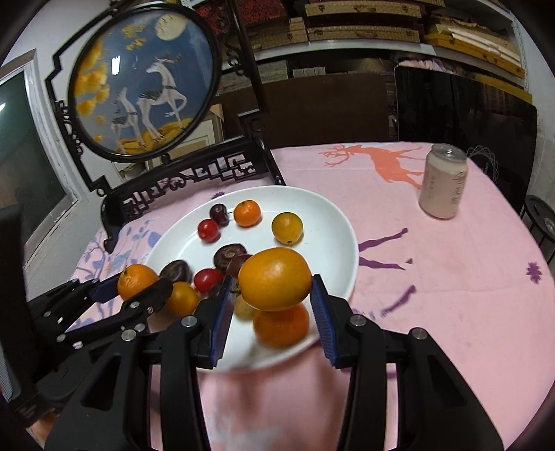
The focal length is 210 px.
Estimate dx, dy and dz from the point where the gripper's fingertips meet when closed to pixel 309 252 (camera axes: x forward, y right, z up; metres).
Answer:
(0.108, 0.038, 0.007)

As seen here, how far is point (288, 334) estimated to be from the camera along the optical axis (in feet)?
0.458

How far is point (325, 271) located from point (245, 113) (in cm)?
28.1

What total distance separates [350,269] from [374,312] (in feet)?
0.161

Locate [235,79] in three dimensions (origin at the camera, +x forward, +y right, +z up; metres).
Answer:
(0.910, -0.203, 0.763)

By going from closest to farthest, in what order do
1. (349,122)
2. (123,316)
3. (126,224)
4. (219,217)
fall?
(123,316) < (219,217) < (126,224) < (349,122)

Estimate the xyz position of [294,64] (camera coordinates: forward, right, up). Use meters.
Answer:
(0.822, 0.098, 0.796)

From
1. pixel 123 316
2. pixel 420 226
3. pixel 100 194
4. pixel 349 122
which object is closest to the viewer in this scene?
pixel 123 316

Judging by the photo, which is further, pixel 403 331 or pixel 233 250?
pixel 233 250

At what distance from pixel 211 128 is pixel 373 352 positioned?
3.816 ft

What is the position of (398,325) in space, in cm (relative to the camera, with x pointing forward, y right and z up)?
(15.3, 11.1, -8.9)

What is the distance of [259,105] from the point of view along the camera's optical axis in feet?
1.044

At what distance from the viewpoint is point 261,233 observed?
280 mm

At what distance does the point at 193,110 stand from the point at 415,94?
0.882m

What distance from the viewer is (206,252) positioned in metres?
0.273

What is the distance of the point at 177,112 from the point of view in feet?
0.978

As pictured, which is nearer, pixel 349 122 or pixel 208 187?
pixel 208 187

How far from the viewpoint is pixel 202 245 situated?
28.5 centimetres

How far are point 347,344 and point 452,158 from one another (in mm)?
257

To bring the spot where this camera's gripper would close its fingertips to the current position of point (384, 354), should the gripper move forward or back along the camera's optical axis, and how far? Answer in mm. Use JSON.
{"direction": "back", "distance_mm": 73}

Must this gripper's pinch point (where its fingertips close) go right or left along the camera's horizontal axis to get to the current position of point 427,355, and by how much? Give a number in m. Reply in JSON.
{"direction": "right", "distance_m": 0.055}

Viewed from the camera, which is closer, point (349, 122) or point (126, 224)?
point (126, 224)

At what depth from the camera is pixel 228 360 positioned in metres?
0.152

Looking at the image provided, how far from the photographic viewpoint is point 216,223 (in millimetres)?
282

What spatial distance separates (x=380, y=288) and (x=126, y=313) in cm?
21.4

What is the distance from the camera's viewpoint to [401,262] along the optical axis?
0.654 ft

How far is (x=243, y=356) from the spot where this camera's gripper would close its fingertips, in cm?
8.6
